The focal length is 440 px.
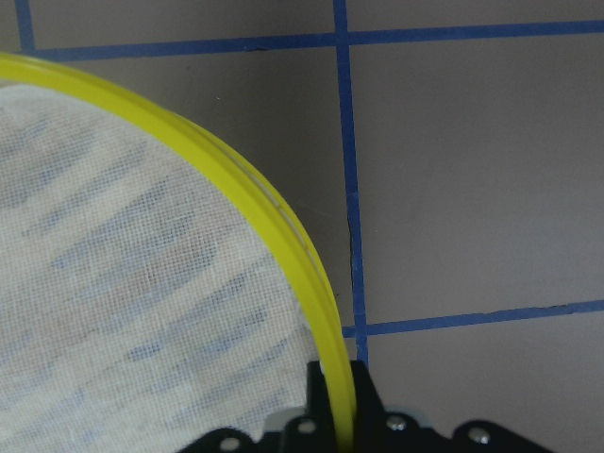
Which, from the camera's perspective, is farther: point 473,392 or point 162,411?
point 473,392

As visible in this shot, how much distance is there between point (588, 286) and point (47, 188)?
41.8 centimetres

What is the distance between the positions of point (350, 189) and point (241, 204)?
0.809 ft

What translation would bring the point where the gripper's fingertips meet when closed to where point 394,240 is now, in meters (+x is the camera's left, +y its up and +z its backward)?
(-0.062, 0.046, -0.204)

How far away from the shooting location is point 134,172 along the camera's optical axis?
14.4 centimetres

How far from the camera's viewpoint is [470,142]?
358 mm

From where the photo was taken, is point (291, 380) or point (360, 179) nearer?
point (291, 380)

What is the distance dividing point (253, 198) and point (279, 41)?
10.19 inches

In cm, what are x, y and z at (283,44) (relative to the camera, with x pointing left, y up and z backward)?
(1.9, 13.8, -33.7)

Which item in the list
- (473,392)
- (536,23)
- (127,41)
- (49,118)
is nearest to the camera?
(49,118)

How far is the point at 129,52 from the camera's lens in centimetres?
32.8

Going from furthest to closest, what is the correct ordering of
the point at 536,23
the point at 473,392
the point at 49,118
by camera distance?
the point at 473,392 → the point at 536,23 → the point at 49,118

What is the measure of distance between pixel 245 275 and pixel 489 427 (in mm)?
84

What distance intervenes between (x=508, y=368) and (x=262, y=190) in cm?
35.4

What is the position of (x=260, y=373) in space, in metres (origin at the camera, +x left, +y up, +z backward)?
(0.017, -0.053, -0.154)

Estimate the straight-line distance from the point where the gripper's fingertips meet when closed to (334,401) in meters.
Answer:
0.04

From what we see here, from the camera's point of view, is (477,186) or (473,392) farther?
(473,392)

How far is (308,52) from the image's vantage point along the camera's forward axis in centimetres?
33.9

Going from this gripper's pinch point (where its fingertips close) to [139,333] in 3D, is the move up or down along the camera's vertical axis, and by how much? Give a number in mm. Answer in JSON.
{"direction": "up", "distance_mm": 21}

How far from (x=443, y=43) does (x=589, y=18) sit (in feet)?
0.41

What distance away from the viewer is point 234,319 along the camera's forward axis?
0.499ft

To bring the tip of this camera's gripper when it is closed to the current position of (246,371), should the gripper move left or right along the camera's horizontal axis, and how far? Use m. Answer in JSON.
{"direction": "left", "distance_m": 0.032}

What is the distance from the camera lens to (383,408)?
0.12 m

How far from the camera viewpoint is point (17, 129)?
13.9cm

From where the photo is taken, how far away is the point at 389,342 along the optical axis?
0.38 meters

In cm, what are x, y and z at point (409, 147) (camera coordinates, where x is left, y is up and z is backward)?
(-8.2, 6.2, -35.4)

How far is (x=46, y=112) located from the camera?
5.40 inches
